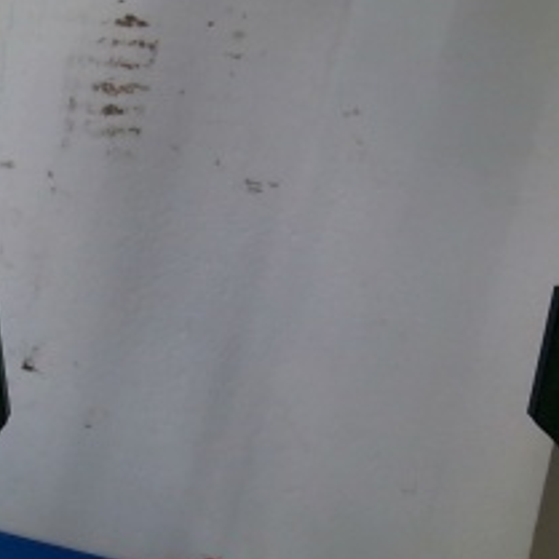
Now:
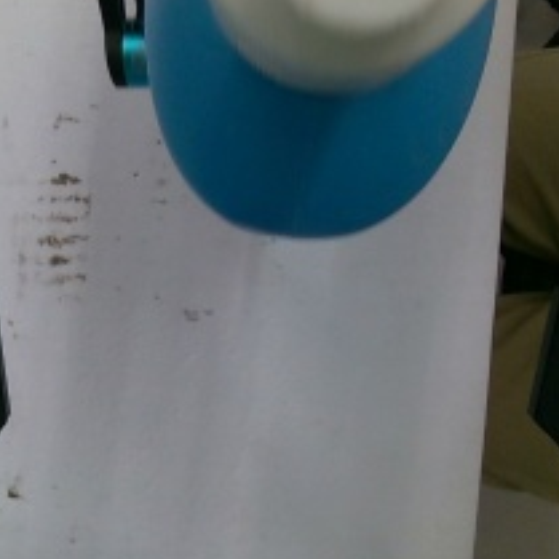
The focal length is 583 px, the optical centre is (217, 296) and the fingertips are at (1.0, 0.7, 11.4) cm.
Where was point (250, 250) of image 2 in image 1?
[329, 120]
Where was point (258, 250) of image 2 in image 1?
[337, 121]
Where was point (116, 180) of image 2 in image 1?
[188, 28]
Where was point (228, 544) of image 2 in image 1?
[262, 450]
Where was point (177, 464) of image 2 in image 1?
[216, 352]
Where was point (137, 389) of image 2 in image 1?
[182, 262]
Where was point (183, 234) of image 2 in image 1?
[255, 94]
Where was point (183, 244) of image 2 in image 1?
[254, 106]
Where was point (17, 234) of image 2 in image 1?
[70, 76]
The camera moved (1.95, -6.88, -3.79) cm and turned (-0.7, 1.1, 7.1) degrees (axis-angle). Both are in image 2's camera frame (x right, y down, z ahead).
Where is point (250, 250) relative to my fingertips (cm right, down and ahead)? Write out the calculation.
Match in image 1: (329, 120)
Lens distortion: small
Without the rotation = (329, 120) rotated by (0.7, -1.1, -7.1) degrees = (295, 101)
Shift in y = 101 - 250 = -149 px
Pixels from centre = 101 - 296 = -195 px
Depth = (focal length · move down - pixels from centre · move ahead) / shift = (583 · (-6.88) - (-195) · (-3.79)) / (-149) = (-4011.04 - 739.05) / (-149) = -4750.09 / (-149) = 31.9 cm
Right of the camera = (x - centre x) · depth / focal length = (250 - 217) · 31.9 / 583 = 1.8 cm
Down from the camera = (y - centre y) · depth / focal length = (250 - 296) · 31.9 / 583 = -2.5 cm
Offset = (right, down, depth) - fingertips = (1.8, -2.5, 31.9) - (1.0, 0.7, 11.4) = (0.8, -3.2, 20.5) cm
Between the fingers? no
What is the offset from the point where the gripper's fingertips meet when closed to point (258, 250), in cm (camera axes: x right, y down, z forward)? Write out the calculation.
Match in image 1: (337, 121)
Lens distortion: small
Without the rotation = (337, 121) rotated by (0.7, -1.1, -7.1) degrees = (303, 101)
Shift in y = 101 - 250 = -149 px
Pixels from centre = 101 - 296 = -195 px
Depth = (focal length · move down - pixels from centre · move ahead) / shift = (583 · (-6.88) - (-195) · (-3.79)) / (-149) = (-4011.04 - 739.05) / (-149) = -4750.09 / (-149) = 31.9 cm
Right of the camera = (x - centre x) · depth / focal length = (258 - 217) · 31.9 / 583 = 2.2 cm
Down from the camera = (y - centre y) · depth / focal length = (250 - 296) · 31.9 / 583 = -2.5 cm
Offset = (right, down, depth) - fingertips = (2.2, -2.5, 31.9) - (1.0, 0.7, 11.4) = (1.2, -3.2, 20.5) cm
Between the fingers? no
